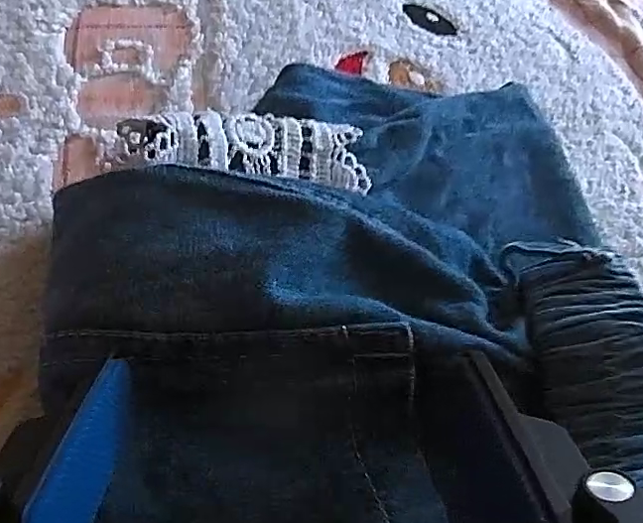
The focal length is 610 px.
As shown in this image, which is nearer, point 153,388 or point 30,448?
point 30,448

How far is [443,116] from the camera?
20.3 centimetres

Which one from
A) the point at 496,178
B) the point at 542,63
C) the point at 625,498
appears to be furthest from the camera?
the point at 542,63

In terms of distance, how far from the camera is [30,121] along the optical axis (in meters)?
0.179

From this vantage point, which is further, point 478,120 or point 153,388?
point 478,120

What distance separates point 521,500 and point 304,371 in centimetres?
5.5

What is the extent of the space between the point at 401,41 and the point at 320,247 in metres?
0.175

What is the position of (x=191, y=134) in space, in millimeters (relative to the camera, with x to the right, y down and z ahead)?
(-32, -31, 145)

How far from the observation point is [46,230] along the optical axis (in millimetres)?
162

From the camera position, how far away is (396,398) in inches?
4.91

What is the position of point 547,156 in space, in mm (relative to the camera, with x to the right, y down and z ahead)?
(88, -40, 224)

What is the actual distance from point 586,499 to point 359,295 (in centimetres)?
7.0

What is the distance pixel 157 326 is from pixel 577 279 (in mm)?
100

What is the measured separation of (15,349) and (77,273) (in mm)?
34

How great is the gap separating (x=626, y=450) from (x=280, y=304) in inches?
3.46

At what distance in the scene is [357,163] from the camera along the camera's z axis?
172mm

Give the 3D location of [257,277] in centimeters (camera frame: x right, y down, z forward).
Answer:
(-1.3, 0.3, 12.6)

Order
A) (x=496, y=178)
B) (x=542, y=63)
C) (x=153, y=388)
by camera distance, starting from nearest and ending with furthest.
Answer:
(x=153, y=388), (x=496, y=178), (x=542, y=63)

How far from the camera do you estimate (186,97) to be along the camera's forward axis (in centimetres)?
20.7

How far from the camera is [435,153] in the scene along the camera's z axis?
19.5cm

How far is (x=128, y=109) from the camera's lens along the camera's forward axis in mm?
195

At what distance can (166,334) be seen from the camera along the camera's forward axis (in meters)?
0.123

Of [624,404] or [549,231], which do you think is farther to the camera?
[549,231]
